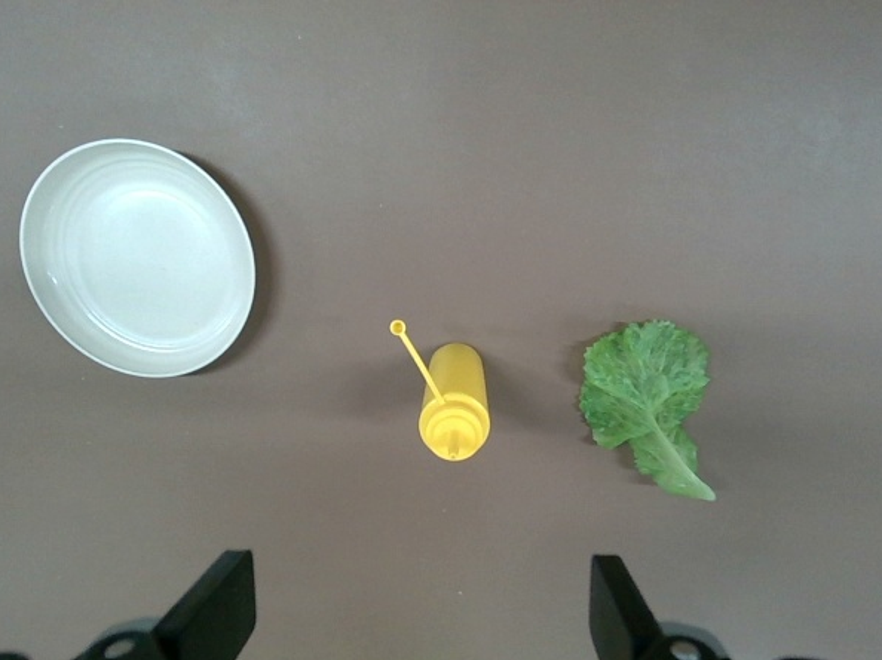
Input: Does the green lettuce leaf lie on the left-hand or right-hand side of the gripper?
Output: Right.
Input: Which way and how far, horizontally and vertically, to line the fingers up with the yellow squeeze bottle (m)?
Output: Right 0.005 metres, then up 0.002 metres.
